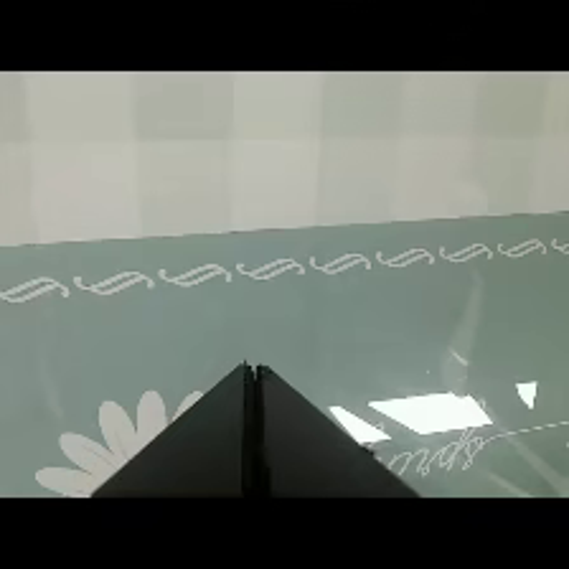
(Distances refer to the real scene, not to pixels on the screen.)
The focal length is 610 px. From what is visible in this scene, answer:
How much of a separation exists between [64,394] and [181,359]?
52mm

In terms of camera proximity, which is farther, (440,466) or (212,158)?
(440,466)

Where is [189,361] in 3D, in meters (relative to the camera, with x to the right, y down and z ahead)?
(-0.035, 0.031, 0.278)

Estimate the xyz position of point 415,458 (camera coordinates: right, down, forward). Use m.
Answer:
(0.084, 0.092, 0.341)

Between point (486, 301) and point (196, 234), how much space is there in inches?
6.32

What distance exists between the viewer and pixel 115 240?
0.821 feet

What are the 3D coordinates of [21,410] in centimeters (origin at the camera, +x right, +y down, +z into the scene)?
(-10.4, 4.9, 26.0)

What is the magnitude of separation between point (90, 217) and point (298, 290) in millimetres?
99

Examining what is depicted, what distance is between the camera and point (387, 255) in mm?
293

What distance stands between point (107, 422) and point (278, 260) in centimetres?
10.6

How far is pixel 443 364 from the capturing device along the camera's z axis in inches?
12.81

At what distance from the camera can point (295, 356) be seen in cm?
29.5

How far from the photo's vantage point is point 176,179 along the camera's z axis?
0.25 meters

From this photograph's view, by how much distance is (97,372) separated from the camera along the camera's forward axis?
10.46 inches

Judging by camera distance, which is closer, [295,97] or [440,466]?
[295,97]

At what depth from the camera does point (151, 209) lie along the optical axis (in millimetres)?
251

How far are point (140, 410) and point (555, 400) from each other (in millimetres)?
243

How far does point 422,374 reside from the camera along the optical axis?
12.73 inches

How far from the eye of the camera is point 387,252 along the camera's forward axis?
0.961 ft

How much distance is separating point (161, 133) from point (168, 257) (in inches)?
2.03
